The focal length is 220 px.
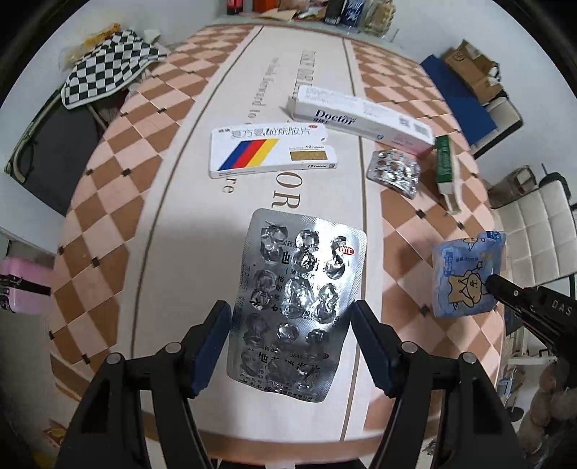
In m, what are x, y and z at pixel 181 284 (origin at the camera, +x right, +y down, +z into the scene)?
(-0.105, 0.039, 0.195)

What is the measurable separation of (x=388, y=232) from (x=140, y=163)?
0.319 meters

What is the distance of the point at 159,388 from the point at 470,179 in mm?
471

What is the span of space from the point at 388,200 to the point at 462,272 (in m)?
0.127

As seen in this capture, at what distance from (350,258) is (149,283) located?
192mm

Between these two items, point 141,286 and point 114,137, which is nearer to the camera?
point 141,286

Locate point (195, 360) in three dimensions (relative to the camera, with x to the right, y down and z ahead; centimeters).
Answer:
(-3.5, 4.4, 6.9)

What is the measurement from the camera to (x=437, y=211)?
25.6 cm

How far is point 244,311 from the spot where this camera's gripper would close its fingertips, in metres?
0.027

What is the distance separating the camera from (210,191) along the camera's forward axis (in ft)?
0.743

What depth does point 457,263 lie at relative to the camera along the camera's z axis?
16.1 centimetres

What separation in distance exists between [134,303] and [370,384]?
25.7cm

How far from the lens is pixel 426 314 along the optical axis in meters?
0.212

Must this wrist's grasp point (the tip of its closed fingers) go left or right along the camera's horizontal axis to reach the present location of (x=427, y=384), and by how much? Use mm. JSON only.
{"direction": "right", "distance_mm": 47}

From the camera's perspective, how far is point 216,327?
93mm

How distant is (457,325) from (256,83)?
46.1 cm

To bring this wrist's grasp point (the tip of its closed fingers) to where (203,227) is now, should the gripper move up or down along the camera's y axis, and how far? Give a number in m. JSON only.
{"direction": "up", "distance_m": 0.051}

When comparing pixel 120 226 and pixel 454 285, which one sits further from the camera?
pixel 120 226

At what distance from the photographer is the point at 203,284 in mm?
198

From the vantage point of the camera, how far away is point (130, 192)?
0.704ft

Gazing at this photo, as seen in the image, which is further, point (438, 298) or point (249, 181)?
point (249, 181)

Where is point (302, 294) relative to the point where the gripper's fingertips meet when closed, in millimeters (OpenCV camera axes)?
(8, -6, -8)

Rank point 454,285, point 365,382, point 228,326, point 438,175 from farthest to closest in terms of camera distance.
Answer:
point 438,175
point 365,382
point 454,285
point 228,326

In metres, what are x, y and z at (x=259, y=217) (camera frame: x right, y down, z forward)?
(-0.017, -0.015, 0.129)

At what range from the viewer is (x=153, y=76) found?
0.285m

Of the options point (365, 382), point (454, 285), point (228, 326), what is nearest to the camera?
point (228, 326)

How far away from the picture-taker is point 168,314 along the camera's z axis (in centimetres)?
18.5
